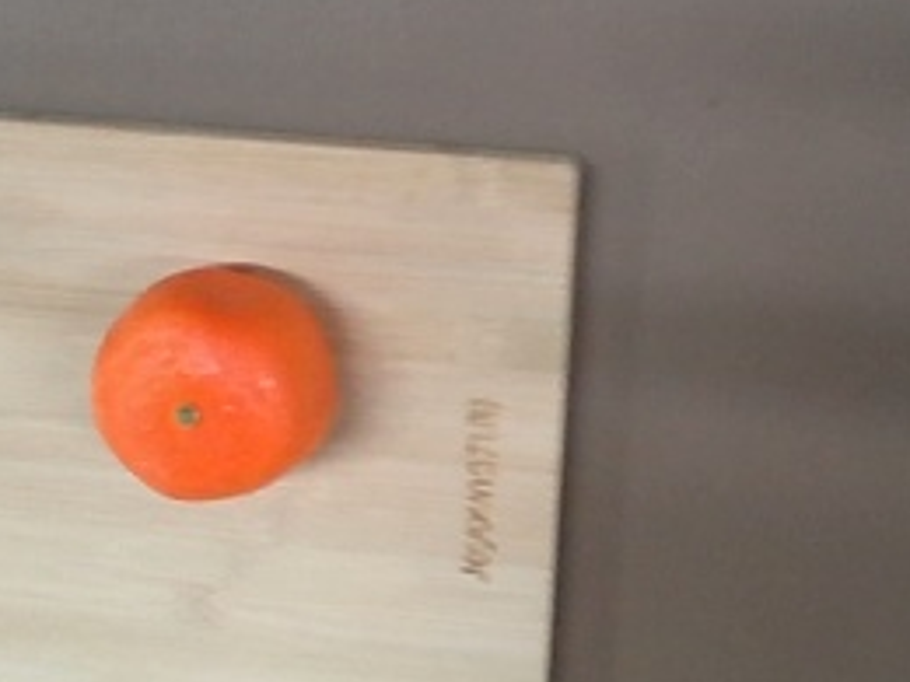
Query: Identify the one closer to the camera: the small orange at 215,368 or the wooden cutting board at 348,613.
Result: The small orange
